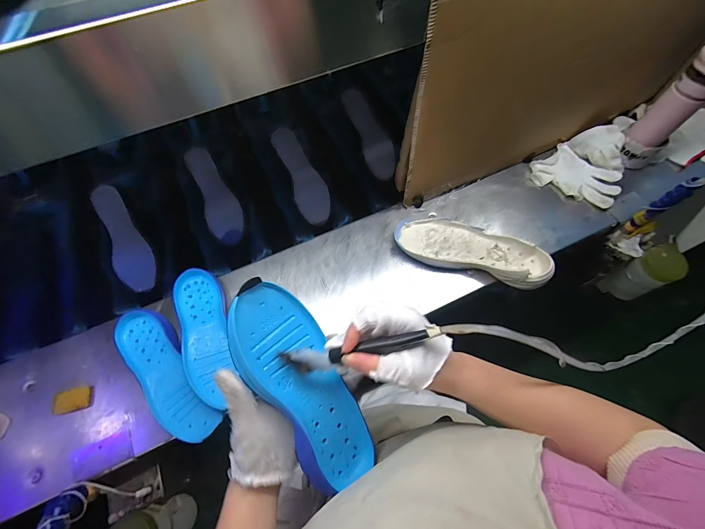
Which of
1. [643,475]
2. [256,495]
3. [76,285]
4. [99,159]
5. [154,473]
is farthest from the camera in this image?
[99,159]

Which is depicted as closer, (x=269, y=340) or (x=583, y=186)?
(x=269, y=340)

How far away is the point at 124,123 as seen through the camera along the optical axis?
0.451m

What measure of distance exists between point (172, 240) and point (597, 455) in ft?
2.540

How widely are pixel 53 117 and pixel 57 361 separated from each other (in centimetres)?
41.5

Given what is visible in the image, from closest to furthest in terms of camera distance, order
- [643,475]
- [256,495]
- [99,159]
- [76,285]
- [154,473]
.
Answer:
[643,475], [256,495], [154,473], [76,285], [99,159]

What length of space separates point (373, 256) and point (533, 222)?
0.350m

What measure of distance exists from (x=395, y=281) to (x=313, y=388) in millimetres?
312

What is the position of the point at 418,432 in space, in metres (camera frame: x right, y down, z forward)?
(0.081, 0.207, 0.393)

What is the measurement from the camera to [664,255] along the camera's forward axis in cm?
66.6

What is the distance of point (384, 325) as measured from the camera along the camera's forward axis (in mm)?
303

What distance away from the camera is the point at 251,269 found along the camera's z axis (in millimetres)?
625

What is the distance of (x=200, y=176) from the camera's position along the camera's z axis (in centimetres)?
70.1

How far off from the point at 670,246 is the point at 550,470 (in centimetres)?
71.4

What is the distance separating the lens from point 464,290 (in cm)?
63.0

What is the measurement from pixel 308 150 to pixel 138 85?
1.286ft

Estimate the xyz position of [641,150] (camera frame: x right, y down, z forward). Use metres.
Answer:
(0.635, -0.251, 0.701)

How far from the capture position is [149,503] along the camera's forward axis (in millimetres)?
513

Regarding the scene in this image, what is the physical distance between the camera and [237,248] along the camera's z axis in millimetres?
694

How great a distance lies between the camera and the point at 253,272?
0.617m

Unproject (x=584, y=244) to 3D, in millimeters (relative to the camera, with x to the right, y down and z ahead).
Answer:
(559, -48, 766)

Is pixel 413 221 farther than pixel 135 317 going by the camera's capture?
Yes

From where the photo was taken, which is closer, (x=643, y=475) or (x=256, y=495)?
(x=643, y=475)
